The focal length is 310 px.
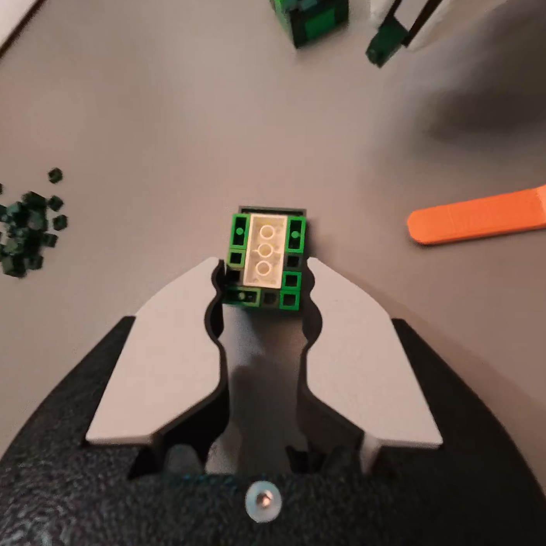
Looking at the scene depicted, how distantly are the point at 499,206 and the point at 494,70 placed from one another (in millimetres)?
71

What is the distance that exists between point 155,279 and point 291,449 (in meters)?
0.108

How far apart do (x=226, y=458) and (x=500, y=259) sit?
14.2 centimetres

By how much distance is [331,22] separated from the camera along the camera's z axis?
0.179 m

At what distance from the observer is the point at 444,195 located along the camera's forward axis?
14.4cm

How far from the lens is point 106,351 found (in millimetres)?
79

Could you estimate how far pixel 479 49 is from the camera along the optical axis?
0.158 metres

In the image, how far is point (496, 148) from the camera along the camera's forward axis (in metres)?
0.144

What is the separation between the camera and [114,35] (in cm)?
22.8

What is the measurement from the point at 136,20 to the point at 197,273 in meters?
0.225

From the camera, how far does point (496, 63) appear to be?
0.506 ft

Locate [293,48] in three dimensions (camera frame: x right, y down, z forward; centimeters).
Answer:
(1.1, -12.8, 18.6)

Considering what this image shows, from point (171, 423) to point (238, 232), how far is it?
0.089 meters

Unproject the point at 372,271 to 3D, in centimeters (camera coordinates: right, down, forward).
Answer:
(4.3, 0.1, 14.2)

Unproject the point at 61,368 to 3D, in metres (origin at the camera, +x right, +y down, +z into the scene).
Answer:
(-0.117, 0.053, 0.165)

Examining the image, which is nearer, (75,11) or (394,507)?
(394,507)

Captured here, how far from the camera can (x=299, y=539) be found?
4.4cm

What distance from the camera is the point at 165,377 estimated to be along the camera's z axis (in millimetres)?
72

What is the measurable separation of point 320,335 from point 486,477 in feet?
0.145
